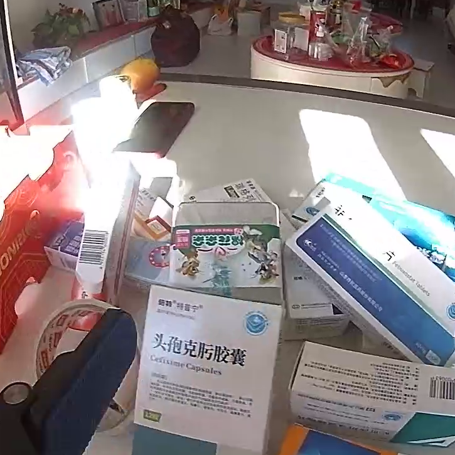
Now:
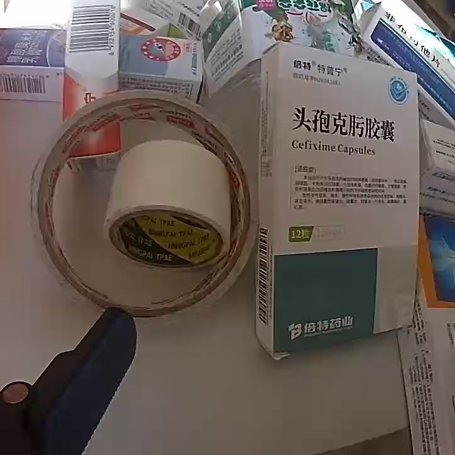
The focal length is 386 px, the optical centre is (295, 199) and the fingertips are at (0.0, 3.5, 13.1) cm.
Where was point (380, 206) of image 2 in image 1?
[222, 414]
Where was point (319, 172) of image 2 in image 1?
[169, 380]
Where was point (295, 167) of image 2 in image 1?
[151, 372]
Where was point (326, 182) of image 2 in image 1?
[174, 387]
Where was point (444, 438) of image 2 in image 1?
out of view
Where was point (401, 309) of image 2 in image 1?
out of view
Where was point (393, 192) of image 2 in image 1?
[237, 406]
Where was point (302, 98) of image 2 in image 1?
[161, 327]
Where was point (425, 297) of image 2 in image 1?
out of view
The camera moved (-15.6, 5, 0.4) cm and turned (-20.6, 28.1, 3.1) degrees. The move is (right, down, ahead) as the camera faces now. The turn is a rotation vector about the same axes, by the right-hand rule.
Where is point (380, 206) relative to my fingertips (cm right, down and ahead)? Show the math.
Same point in image 1: (222, 414)
Lens distortion: large, but it has little effect on this depth
Corrected for the turn = (222, 414) rotated by (20.6, -28.1, -3.1) degrees = (23, 291)
Disparity in x = 23 - 380 = -357 px
Pixels from centre = 23 - 295 = -272 px
Depth = (focal length * move right - pixels from centre * move ahead) / disparity = (386 * (-15.6) - (-272) * 0.4) / (-357) = (-6021.6 - (-108.8)) / (-357) = -5912.8 / (-357) = 16.6 cm
Right of the camera = (x - centre x) * depth / focal length = (380 - 295) * 16.6 / 386 = 3.7 cm
Down from the camera = (y - centre y) * depth / focal length = (206 - 199) * 16.6 / 386 = 0.3 cm
Offset = (right, down, depth) - fingertips = (3.7, 0.3, 16.6) - (0.0, 3.5, 13.1) = (3.7, -3.2, 3.5) cm
Would closing now pinch that exact spot? no
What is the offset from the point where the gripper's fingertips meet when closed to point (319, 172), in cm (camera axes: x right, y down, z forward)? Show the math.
Same point in image 1: (169, 380)
Lens distortion: large, but it has little effect on this depth
Corrected for the turn = (169, 380) rotated by (20.6, -28.1, -3.1) degrees = (-62, 272)
Disparity in x = -62 - 319 = -381 px
Pixels from centre = -62 - 295 = -357 px
Depth = (focal length * move right - pixels from centre * move ahead) / disparity = (386 * (-15.6) - (-357) * 0.4) / (-381) = (-6021.6 - (-142.8)) / (-381) = -5878.8 / (-381) = 15.4 cm
Right of the camera = (x - centre x) * depth / focal length = (319 - 295) * 15.4 / 386 = 1.0 cm
Down from the camera = (y - centre y) * depth / focal length = (172 - 199) * 15.4 / 386 = -1.1 cm
Offset = (right, down, depth) - fingertips = (1.0, -1.1, 15.4) - (0.0, 3.5, 13.1) = (1.0, -4.6, 2.3) cm
Would closing now pinch that exact spot? no
